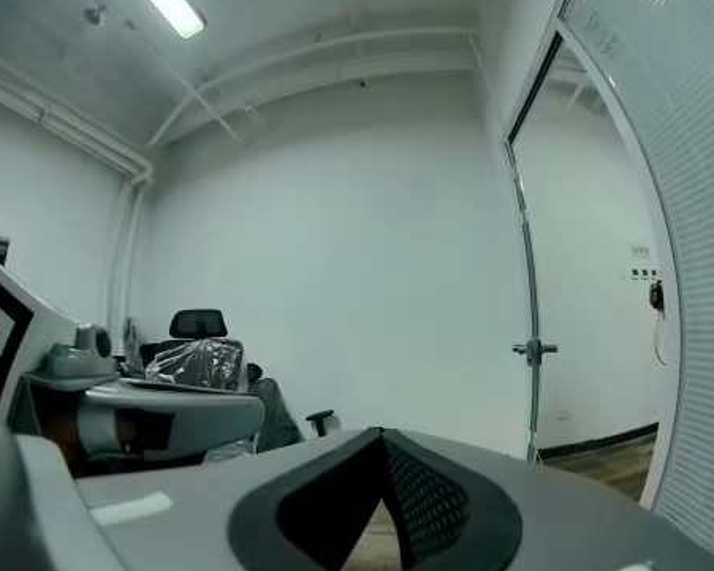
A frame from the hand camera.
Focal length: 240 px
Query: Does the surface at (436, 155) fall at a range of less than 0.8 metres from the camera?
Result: No.
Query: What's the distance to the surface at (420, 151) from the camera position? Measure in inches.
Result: 68.7 inches.
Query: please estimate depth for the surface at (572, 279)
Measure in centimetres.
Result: 136.1 centimetres.
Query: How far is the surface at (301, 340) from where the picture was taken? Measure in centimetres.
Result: 170.2 centimetres.
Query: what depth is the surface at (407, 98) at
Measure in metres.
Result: 1.882 metres.
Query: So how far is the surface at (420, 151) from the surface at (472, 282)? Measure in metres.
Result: 1.113 metres.
